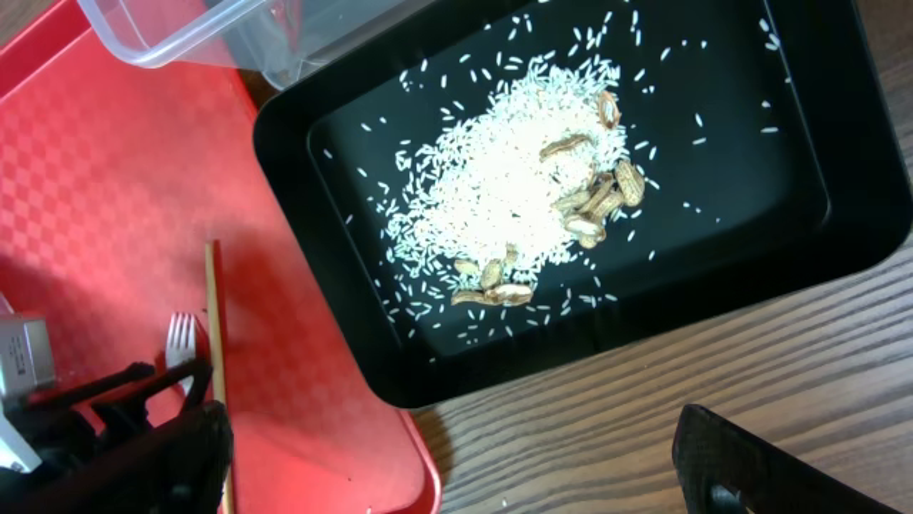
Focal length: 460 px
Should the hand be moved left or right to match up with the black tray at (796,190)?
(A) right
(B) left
(A)
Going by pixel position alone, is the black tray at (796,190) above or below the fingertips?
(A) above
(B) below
(A)
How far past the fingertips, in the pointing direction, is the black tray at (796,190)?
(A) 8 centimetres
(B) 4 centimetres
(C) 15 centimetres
(C)
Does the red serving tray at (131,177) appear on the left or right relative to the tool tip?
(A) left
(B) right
(A)
